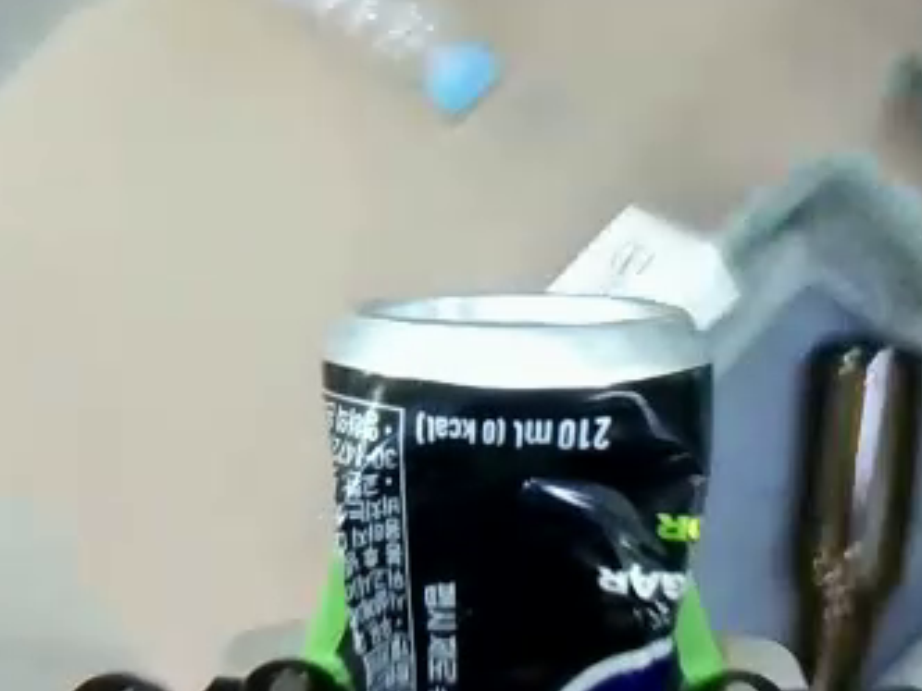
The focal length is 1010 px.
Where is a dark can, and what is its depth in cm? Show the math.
Position in the image: (517, 437)
Edge pixels: (345, 603), (679, 603)
Size in the image = 679 − 345 = 334 px
Real size ≈ 3.9 cm
Distance = focal length × real size / size in the image = 1010 × 3.9 / 334 = 11.8 cm
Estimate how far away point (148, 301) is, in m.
0.537
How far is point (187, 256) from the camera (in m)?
0.535
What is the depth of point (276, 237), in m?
0.525
